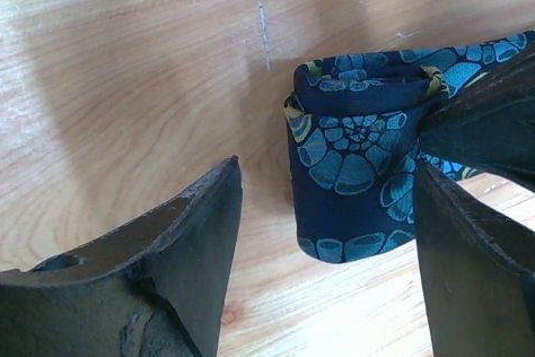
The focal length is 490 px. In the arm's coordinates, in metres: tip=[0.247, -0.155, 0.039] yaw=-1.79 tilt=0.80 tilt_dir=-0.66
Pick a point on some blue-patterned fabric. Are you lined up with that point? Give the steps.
Blue-patterned fabric: pixel (360, 99)
Where the gripper would land if lowered straight down: (327, 170)
Gap right in the image ≈ 0.009 m
Gap up in the image ≈ 0.021 m
Image right, in the arm's axes = (cos(yaw), sin(yaw)) = (cos(-1.79), sin(-1.79)) = (-0.217, -0.976)
Image up, in the arm's axes = (-sin(yaw), cos(yaw)) = (0.976, -0.217)
Move = gap right * image right + gap up * image up = 0.009 * (-0.217, -0.976) + 0.021 * (0.976, -0.217) = (0.019, -0.013) m
Goal = tip + move = (0.247, -0.155) + (0.019, -0.013) = (0.266, -0.168) m
Length of the move = sqrt(0.019^2 + (-0.013)^2) = 0.023 m
Lined up (within 0.02 m)? 0.023 >= 0.02, so no
